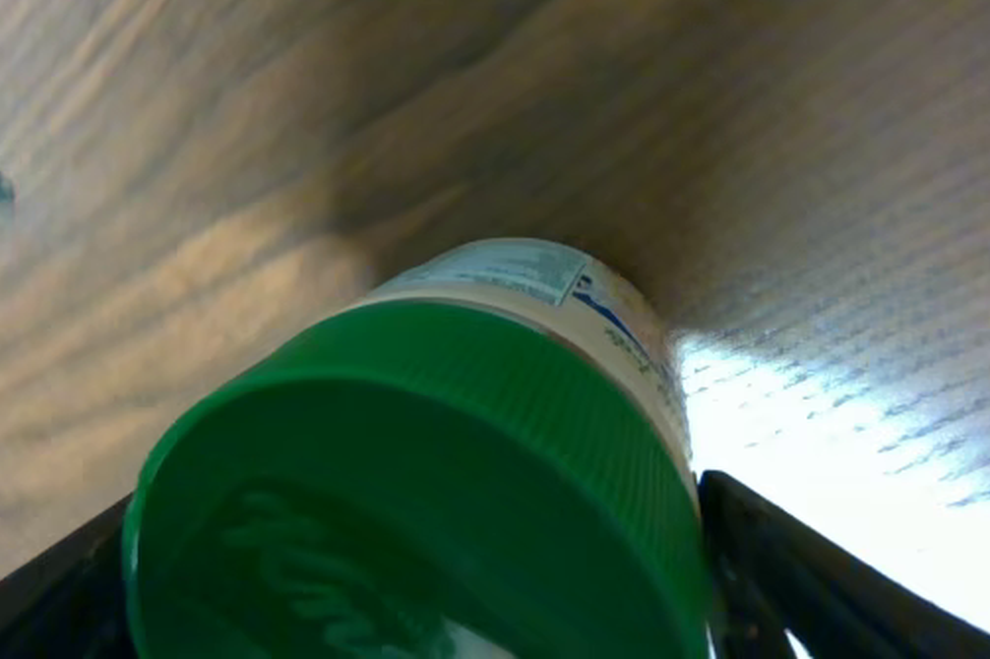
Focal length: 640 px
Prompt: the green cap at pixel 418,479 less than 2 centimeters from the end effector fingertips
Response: Nope

